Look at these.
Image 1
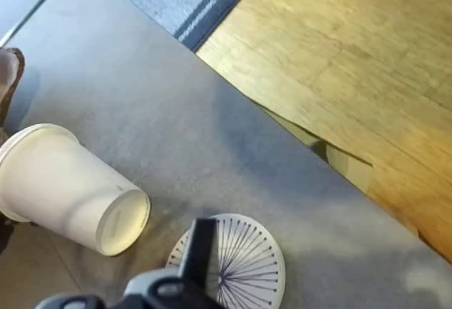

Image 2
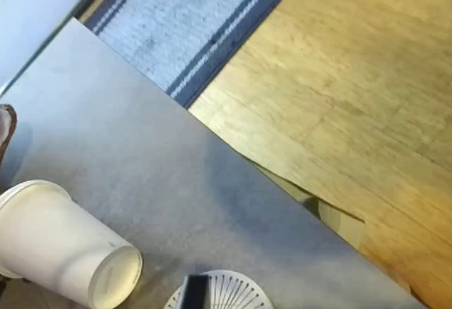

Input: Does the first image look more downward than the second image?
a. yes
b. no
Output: a
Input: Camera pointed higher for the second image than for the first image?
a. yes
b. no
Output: a
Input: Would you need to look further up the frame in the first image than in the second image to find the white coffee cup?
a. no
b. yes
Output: b
